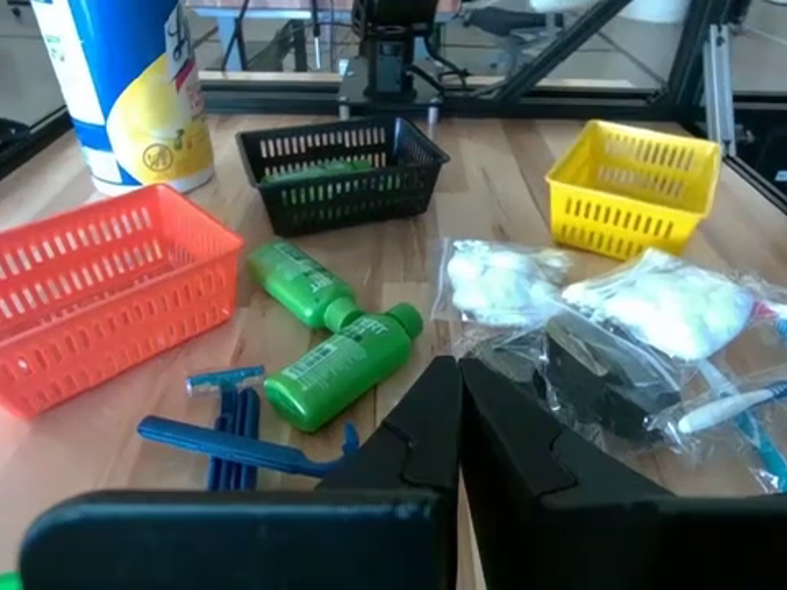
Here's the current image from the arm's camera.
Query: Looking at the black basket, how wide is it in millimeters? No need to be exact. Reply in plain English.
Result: Probably around 153 millimetres.
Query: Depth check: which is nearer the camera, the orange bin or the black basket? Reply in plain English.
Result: The orange bin is the nearer one.
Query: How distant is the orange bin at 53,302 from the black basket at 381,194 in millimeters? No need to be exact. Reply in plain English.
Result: Roughly 245 millimetres.
